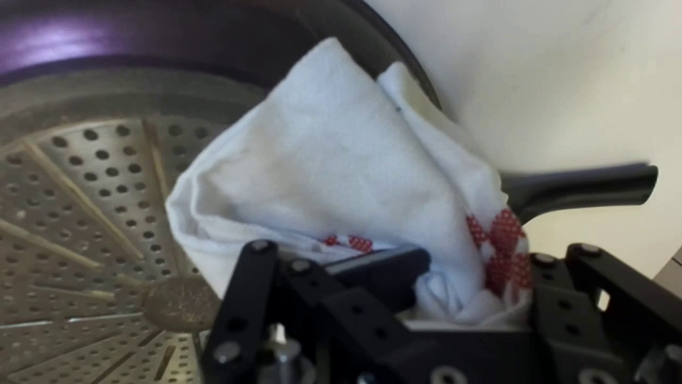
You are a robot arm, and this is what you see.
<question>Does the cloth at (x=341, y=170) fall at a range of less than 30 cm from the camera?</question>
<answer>Yes</answer>
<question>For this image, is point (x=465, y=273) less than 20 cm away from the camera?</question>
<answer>Yes</answer>
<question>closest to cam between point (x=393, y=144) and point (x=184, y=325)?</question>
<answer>Point (x=393, y=144)</answer>
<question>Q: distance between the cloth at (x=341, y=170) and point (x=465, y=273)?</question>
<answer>~5.5 cm</answer>
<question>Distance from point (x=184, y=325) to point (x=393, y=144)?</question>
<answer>~14.1 cm</answer>
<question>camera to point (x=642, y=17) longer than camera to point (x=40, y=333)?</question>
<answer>Yes</answer>
